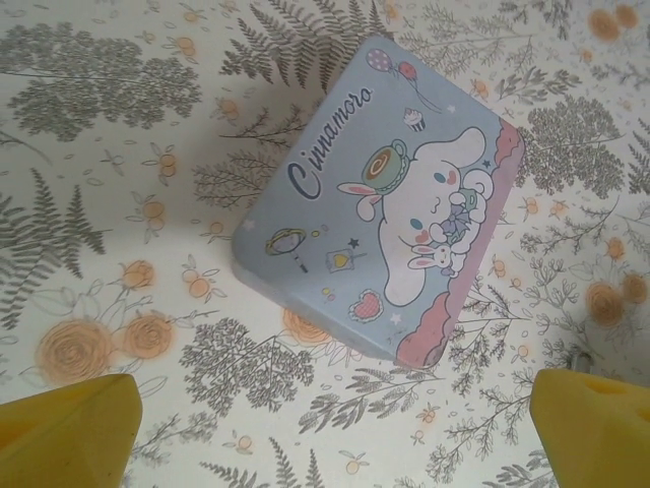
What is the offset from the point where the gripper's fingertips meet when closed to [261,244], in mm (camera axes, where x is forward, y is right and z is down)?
(108, -36, -34)

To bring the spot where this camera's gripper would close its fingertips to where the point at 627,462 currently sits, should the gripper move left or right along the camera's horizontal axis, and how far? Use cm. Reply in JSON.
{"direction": "right", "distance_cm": 4.8}

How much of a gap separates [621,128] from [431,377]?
0.327 m

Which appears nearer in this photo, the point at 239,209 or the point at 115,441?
the point at 115,441

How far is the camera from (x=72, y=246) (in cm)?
24.8

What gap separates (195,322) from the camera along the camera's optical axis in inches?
10.08

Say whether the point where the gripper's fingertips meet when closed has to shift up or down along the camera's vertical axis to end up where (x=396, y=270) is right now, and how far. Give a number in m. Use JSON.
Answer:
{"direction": "up", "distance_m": 0.020}

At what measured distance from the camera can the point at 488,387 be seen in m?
0.297

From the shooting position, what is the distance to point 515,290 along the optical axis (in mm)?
323

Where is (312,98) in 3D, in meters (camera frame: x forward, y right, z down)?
(0.315, -0.013, -0.117)

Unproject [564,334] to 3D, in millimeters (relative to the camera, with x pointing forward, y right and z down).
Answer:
(325, 195, 75)

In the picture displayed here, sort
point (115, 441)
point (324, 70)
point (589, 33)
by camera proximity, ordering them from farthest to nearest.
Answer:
point (589, 33), point (324, 70), point (115, 441)

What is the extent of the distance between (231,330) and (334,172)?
12.5 cm

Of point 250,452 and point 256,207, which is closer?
point 256,207

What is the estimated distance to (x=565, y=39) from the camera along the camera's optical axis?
1.333ft

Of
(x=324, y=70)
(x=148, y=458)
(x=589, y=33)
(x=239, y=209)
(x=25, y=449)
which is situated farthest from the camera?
(x=589, y=33)

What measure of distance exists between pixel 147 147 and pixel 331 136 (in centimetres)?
13.6

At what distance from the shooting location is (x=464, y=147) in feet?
0.814

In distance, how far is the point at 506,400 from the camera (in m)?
0.299

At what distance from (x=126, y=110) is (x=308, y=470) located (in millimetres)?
273

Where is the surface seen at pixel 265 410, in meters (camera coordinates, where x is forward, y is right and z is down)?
(0.255, -0.041, 0.107)

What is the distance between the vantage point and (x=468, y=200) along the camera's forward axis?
9.43 inches

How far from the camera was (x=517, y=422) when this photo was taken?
11.69 inches

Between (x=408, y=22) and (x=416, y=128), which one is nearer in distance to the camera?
(x=416, y=128)

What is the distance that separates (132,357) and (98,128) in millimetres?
155

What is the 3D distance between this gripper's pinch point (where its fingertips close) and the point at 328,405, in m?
0.187

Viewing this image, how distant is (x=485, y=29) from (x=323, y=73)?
7.11 inches
